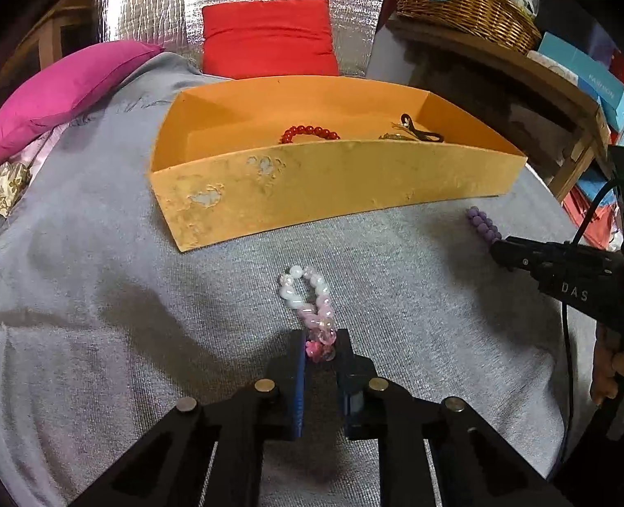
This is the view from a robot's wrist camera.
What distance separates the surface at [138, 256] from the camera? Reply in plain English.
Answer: The z-distance from the camera to the surface at [138, 256] is 14.7 centimetres.
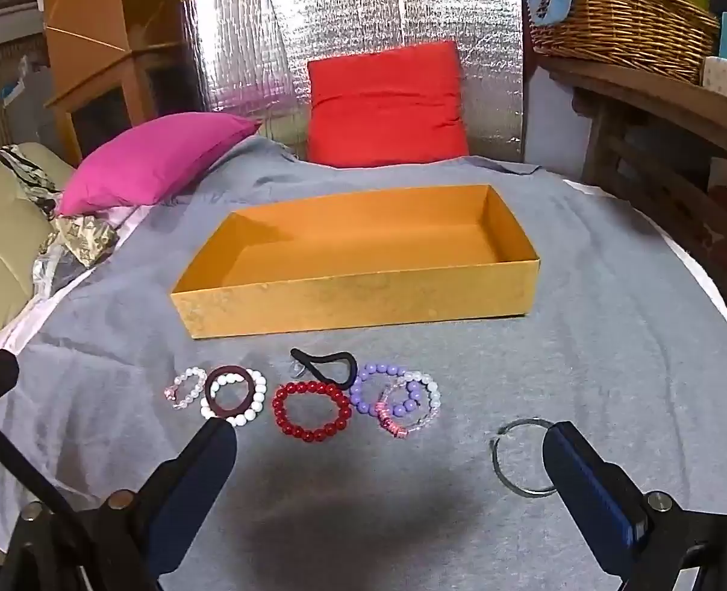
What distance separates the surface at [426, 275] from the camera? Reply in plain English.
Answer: The z-distance from the camera to the surface at [426, 275] is 31.5 centimetres.
